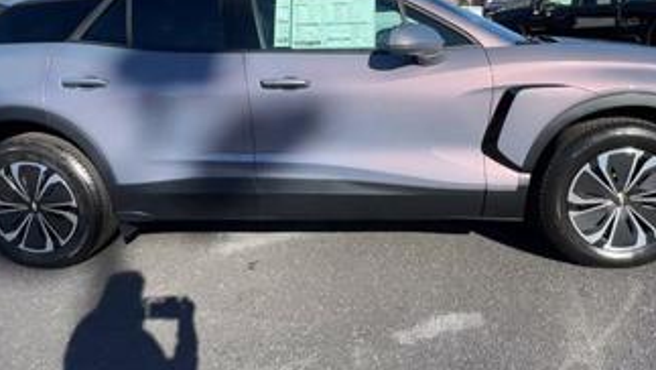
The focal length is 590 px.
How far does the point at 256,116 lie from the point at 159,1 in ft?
2.84

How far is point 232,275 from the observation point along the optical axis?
337cm

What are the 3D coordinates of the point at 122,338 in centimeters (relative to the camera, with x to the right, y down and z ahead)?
(-92, 68, 285)

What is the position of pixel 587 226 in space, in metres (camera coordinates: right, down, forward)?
(1.37, 0.21, 3.07)

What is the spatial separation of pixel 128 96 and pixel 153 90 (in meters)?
0.14

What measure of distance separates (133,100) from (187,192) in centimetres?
56

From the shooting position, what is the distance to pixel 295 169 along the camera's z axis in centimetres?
312

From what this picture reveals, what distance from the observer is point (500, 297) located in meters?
2.94

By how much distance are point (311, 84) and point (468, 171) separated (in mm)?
917

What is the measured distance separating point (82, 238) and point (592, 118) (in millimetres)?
2839

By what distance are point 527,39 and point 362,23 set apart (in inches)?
37.2

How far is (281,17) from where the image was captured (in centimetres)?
309

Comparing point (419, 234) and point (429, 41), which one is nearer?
point (429, 41)

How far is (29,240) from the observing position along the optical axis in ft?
11.6

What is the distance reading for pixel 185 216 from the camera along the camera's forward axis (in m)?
3.34

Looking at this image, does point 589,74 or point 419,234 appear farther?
point 419,234

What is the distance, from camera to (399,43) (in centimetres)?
276

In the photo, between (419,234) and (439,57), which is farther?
(419,234)

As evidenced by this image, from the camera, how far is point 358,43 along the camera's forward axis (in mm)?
3022

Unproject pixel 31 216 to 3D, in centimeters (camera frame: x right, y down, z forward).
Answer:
(-164, 16, 347)

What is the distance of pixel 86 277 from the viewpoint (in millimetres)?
3449
